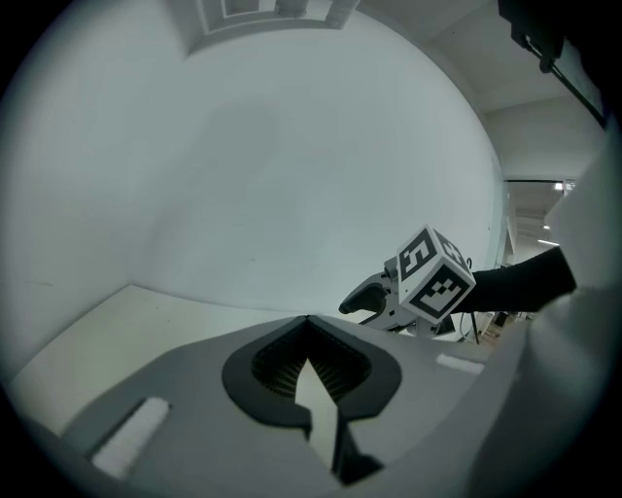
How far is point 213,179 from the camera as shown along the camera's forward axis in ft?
1.039

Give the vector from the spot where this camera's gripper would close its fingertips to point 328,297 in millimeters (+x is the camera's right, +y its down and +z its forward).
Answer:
(49, 113, 364)

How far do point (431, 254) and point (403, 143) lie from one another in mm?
581

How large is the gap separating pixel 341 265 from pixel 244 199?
1.124ft

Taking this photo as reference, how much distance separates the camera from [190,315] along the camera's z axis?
0.931 ft

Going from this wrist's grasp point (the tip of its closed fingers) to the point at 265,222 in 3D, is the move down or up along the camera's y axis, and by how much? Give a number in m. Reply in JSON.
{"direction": "up", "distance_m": 0.121}

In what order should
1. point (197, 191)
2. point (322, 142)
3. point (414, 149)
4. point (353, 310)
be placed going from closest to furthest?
1. point (353, 310)
2. point (197, 191)
3. point (322, 142)
4. point (414, 149)

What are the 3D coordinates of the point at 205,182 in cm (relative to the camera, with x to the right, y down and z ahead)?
(-27.5, -16.9, 31.2)

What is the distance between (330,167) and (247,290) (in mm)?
431

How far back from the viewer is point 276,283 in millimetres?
415

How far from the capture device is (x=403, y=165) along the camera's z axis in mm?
463

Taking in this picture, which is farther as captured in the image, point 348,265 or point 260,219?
point 348,265

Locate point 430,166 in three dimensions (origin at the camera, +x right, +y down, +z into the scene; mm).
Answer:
(533, -365, 505)

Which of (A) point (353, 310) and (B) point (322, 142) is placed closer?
(A) point (353, 310)

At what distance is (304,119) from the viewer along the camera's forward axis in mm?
345

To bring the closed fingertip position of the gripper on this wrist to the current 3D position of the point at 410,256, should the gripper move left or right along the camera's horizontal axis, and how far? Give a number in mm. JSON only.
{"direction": "right", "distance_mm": 110}

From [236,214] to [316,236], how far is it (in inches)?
8.90

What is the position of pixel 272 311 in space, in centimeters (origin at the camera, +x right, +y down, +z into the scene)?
(-11.8, 19.3, 41.2)

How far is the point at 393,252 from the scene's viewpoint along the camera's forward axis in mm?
517

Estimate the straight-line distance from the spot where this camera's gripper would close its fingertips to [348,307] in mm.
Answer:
167

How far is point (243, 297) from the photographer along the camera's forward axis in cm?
39.5

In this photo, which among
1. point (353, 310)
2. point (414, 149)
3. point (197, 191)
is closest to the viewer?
point (353, 310)

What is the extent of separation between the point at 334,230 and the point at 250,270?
271mm

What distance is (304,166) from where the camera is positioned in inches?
14.72

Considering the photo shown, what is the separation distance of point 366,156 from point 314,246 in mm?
342

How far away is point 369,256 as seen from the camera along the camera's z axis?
0.487m

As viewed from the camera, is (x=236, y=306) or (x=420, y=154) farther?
(x=420, y=154)
